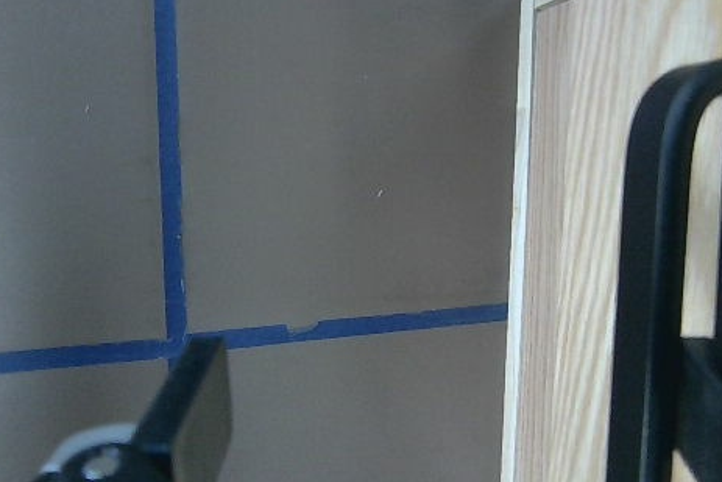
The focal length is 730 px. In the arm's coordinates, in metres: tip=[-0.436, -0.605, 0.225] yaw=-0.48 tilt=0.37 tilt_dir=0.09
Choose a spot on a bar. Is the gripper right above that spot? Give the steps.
Bar: pixel (646, 357)
Where the gripper would land: (292, 254)
Error right in the picture ≈ 0.029 m
Error up in the picture ≈ 0.006 m, ignoring height (the point only appears below the landing spot because of the viewpoint)
Picture right, in the arm's axes = (cos(yaw), sin(yaw)) = (cos(-0.48), sin(-0.48)) = (0.887, -0.462)
Picture up, in the arm's axes = (-sin(yaw), cos(yaw)) = (0.462, 0.887)
Move = error right × picture right + error up × picture up = 0.029 × (0.887, -0.462) + 0.006 × (0.462, 0.887) = (0.028, -0.008) m
New position = tip + move = (-0.436, -0.605) + (0.028, -0.008) = (-0.408, -0.613) m
Length of the move = √(0.028² + (-0.008)²) = 0.029 m
Lined up (within 0.02 m)? 0.029 ≥ 0.02, so no
